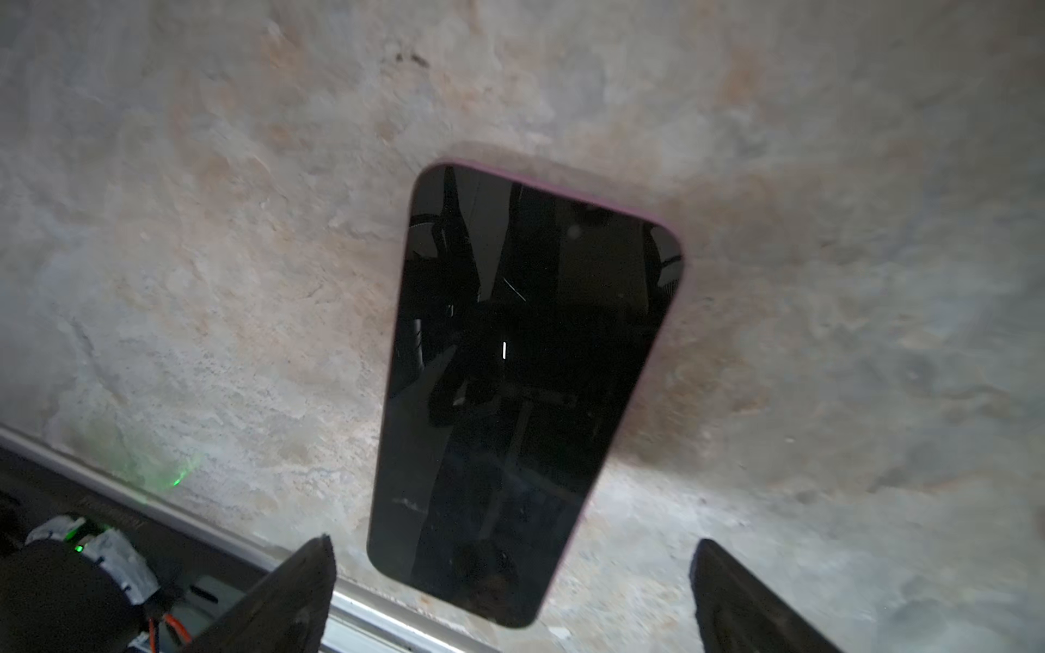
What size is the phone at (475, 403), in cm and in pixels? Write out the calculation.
Actual size ~ 14.8 cm
Edge pixels: (399, 582), (564, 195)
Apparent size = sqrt((564 - 399)**2 + (582 - 195)**2) = 421 px
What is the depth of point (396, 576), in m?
0.148
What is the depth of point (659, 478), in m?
0.117
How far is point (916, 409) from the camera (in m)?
0.095
